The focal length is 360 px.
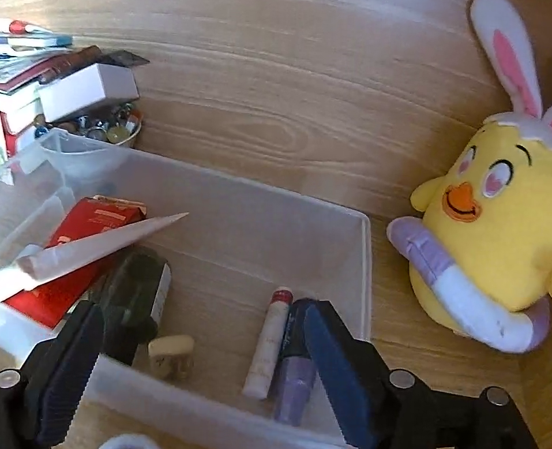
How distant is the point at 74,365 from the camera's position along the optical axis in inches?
2.96

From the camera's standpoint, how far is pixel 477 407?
0.07 meters

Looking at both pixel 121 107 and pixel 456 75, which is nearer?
pixel 456 75

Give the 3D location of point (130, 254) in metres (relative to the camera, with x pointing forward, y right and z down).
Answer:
(0.214, -0.092, 0.019)

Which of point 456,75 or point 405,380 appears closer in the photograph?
point 405,380

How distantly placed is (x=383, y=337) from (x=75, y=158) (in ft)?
0.95

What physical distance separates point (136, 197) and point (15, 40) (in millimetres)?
216

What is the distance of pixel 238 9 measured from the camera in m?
0.28

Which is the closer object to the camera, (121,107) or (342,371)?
(342,371)

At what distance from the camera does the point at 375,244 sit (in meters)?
0.34

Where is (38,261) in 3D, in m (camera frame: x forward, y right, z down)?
(0.192, -0.151, 0.025)

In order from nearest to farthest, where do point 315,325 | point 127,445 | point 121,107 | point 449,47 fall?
point 315,325 < point 127,445 < point 449,47 < point 121,107

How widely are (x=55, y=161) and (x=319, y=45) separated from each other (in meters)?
0.25

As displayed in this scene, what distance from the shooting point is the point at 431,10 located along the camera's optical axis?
24.7 centimetres

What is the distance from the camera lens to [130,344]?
182mm

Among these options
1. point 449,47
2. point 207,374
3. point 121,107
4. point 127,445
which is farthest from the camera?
point 121,107

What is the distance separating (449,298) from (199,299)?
17.3cm

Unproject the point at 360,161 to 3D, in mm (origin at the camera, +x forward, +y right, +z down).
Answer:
(347, 86, -61)

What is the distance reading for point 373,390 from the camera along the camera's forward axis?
76 millimetres

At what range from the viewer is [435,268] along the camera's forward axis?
0.720ft

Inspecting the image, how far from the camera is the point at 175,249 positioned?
280 millimetres

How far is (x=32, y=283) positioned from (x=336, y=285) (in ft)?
0.68

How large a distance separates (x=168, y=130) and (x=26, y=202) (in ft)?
0.56
